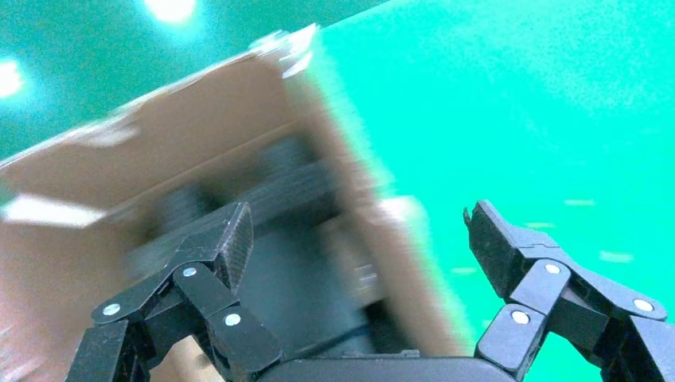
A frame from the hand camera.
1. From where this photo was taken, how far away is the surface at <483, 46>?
500 mm.
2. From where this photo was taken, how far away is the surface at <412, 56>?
496 mm.
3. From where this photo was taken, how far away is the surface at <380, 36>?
503 mm.
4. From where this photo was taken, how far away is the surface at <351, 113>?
481 mm.
